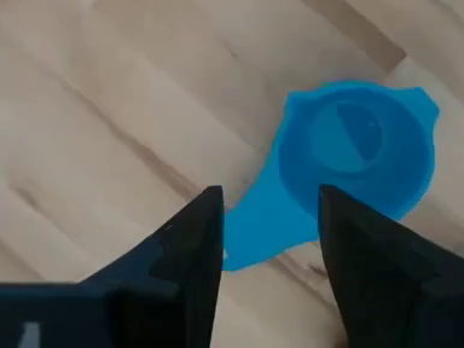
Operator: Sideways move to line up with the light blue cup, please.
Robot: 5.2 cm right
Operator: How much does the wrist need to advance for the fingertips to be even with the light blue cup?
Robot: 10.2 cm
